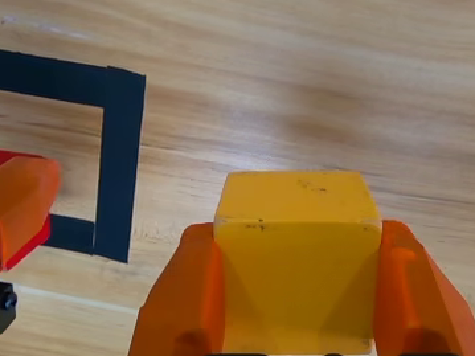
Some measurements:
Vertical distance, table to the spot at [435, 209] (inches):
0.0
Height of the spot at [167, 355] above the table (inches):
6.8
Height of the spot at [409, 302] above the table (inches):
6.1
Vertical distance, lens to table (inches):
10.0
